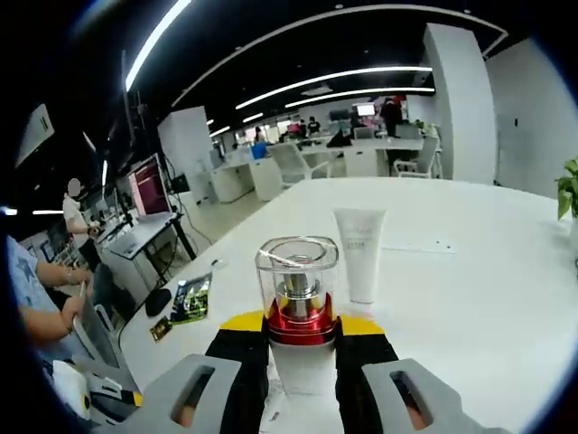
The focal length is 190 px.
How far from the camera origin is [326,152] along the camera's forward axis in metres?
2.260

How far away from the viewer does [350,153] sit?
210.2 cm

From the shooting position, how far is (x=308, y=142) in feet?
10.459

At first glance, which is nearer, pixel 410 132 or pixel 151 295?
pixel 151 295

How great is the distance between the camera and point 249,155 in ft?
9.470

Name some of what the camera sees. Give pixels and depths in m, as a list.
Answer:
- white tube [360,253]: 0.227 m
- packet [185,299]: 0.384 m
- red-collared pump bottle [297,298]: 0.081 m

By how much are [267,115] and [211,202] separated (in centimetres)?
304.7

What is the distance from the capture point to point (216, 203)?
3.731 m

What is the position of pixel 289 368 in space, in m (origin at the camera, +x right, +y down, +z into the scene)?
(-0.007, 0.082, 0.089)

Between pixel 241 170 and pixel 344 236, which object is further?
pixel 241 170

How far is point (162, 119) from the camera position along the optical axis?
10.358 feet

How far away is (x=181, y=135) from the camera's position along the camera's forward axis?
3.314m

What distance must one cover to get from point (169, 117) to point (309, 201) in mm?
4420

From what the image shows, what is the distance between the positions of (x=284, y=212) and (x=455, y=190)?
0.757 metres

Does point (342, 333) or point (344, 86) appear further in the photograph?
point (344, 86)

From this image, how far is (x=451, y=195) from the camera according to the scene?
58.7 cm

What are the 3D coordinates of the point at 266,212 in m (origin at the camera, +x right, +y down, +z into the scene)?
(-0.139, -0.061, 0.778)

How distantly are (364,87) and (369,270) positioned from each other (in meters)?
5.426
